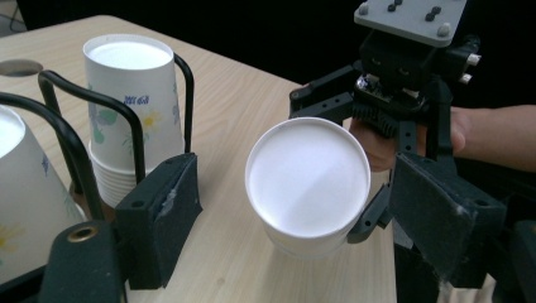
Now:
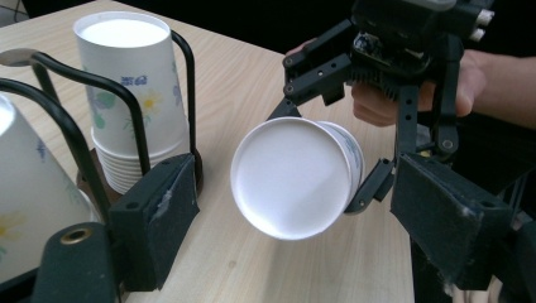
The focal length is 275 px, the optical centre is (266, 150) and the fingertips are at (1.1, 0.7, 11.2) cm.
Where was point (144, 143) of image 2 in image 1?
[142, 158]
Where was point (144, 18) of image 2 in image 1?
[150, 41]
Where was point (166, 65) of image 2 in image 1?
[167, 86]
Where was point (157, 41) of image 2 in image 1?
[161, 64]
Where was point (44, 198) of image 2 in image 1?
[44, 211]
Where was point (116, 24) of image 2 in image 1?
[124, 47]
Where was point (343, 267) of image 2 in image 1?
[329, 287]
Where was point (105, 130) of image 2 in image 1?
[104, 145]
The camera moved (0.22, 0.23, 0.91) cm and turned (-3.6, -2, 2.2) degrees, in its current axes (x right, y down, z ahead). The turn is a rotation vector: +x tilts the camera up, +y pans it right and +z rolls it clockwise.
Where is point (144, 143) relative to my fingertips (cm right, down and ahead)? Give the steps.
Match in image 1: (142, 158)
Lens distortion: small
With the camera's turn undone = (142, 158) rotated by (3.6, 2, -2.2) degrees = (153, 145)
Shift in x = 153 - 144 = 9 px, too small to triangulate
Estimated depth: about 17.4 cm
Right of the camera = (x - centre x) * depth / focal length = (144 - 266) * 17.4 / 275 = -7.7 cm
Down from the camera = (y - centre y) * depth / focal length = (143 - 150) * 17.4 / 275 = -0.4 cm
From the fingertips = (right, down, depth) - fingertips = (-7.7, -0.4, 17.4) - (1.1, 0.7, 11.2) = (-8.8, -1.1, 6.2) cm
Between the fingers? no
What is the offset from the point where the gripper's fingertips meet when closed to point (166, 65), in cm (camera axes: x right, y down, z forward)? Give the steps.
Match in image 1: (167, 86)
Lens distortion: small
With the camera's turn undone = (167, 86) rotated by (3.6, 2, -2.2) degrees = (173, 72)
Shift in x = 173 - 166 = 7 px, too small to triangulate
Estimated depth: about 17.3 cm
Right of the camera: about -6.4 cm
Down from the camera: about -5.5 cm
From the fingertips = (right, down, depth) - fingertips = (-6.4, -5.5, 17.3) - (1.1, 0.7, 11.2) = (-7.5, -6.2, 6.1) cm
Between the fingers? no
